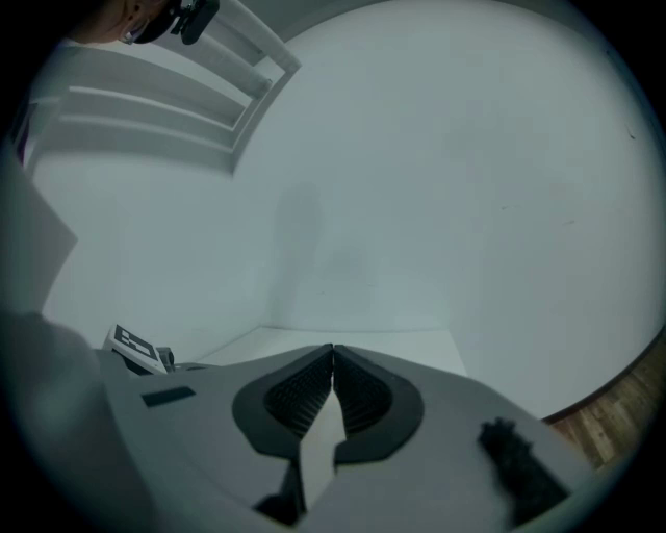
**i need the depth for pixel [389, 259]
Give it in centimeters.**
44.3

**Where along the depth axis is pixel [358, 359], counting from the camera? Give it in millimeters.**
82

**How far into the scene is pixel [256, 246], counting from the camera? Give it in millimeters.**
674

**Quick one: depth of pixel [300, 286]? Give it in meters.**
0.595

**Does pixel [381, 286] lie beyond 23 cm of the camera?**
Yes.

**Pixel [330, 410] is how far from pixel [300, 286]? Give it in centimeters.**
42.5

